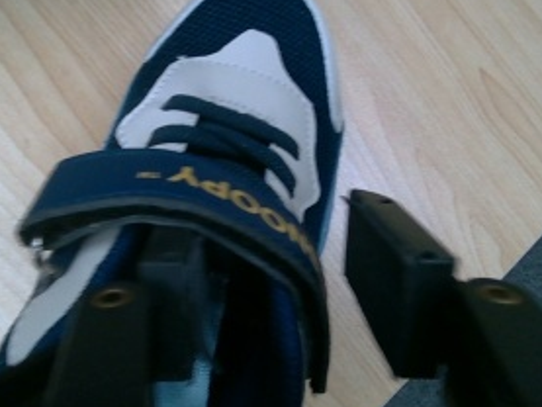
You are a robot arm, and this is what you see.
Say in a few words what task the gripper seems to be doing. Handling a shoe, possibly its strap
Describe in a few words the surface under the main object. Light wood-grain surface
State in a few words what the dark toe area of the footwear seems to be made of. Woven mesh fabric
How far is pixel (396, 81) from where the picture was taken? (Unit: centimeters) Pixel (396, 81) sits 20.3cm from the camera.
